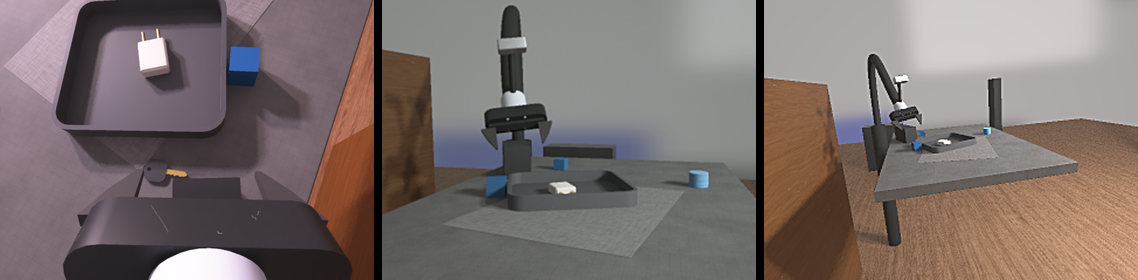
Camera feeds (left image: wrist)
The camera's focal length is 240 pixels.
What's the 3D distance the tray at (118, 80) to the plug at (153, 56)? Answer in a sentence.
The distance of the tray at (118, 80) from the plug at (153, 56) is about 0.052 m.

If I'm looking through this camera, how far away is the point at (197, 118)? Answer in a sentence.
The point at (197, 118) lies at roughly 0.261 m from the camera.

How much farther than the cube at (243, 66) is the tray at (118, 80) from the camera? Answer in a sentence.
From the viewpoint, the tray at (118, 80) is farther than the cube at (243, 66) by approximately 0.042 m.

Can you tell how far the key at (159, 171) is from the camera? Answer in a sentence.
The estimated depth of the key at (159, 171) from the camera is 0.248 m.

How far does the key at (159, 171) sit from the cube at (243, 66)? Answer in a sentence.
A string stretched from the cube at (243, 66) to the key at (159, 171) would measure 0.140 m.

